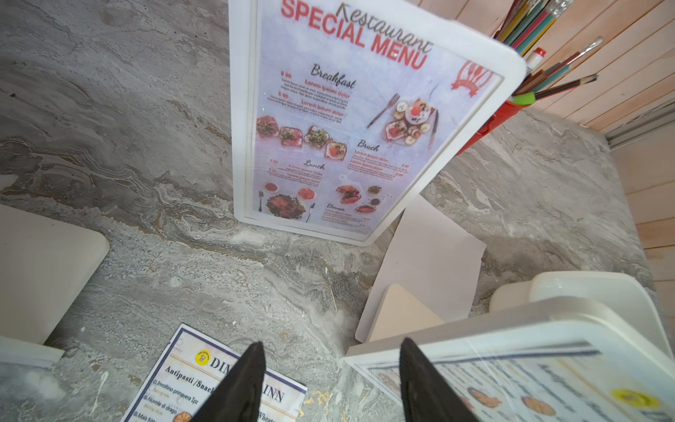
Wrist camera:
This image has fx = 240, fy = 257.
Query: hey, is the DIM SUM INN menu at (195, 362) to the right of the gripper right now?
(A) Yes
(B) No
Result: (B) No
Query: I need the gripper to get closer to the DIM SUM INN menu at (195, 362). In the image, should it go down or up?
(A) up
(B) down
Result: (B) down
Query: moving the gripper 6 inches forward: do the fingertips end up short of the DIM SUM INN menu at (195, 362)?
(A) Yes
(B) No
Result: (B) No
